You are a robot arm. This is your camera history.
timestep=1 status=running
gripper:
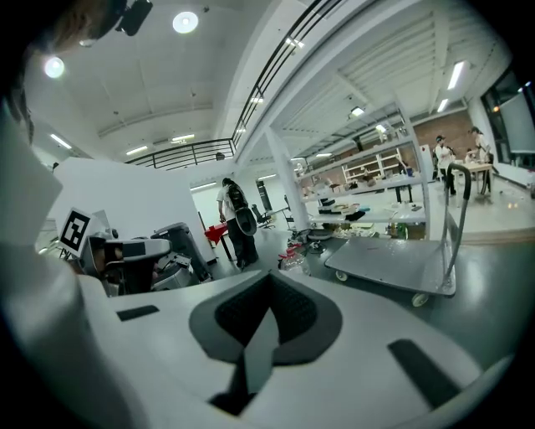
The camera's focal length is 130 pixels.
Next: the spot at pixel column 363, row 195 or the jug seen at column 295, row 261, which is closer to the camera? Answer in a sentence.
I'd say the jug seen at column 295, row 261.
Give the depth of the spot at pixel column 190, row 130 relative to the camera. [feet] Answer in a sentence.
I'd estimate 18.9 feet.
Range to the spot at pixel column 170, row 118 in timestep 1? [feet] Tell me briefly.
About 13.7 feet from the camera.
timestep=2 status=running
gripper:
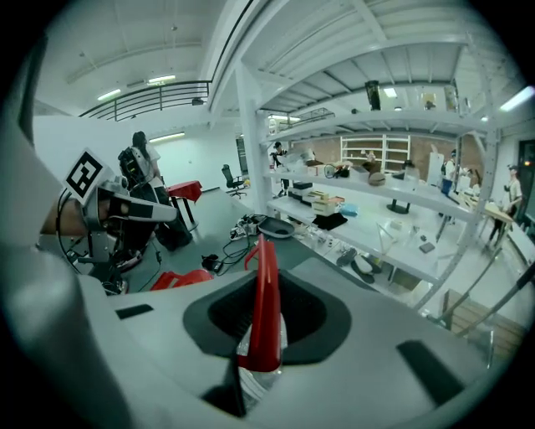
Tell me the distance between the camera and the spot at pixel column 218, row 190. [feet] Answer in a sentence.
The camera is 15.3 feet from the spot at pixel column 218, row 190.
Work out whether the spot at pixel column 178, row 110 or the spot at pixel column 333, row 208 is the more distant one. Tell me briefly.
The spot at pixel column 178, row 110, by depth.
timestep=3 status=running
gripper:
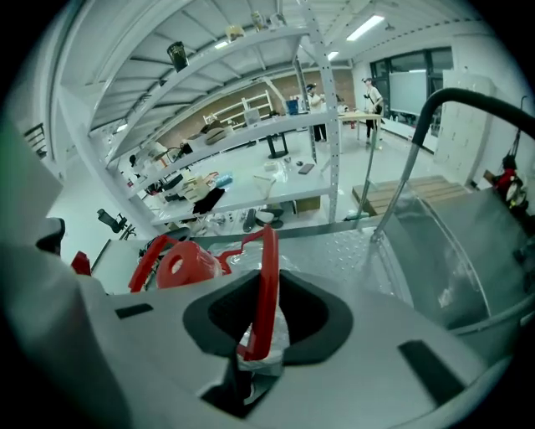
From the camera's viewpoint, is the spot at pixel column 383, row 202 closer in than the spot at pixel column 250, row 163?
yep
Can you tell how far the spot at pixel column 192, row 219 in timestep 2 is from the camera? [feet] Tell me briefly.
Roughly 7.4 feet.
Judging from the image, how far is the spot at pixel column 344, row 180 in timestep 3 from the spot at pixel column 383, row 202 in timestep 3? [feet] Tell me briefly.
Close to 2.8 feet.
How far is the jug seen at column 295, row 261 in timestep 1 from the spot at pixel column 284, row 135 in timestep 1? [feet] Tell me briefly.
Best guess: 10.4 feet.
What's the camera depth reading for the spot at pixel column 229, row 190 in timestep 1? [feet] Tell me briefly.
Looks like 6.2 feet.
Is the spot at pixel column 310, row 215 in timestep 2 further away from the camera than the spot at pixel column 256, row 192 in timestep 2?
nope
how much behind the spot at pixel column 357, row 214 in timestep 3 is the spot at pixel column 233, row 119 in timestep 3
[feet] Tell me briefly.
by 12.8 feet
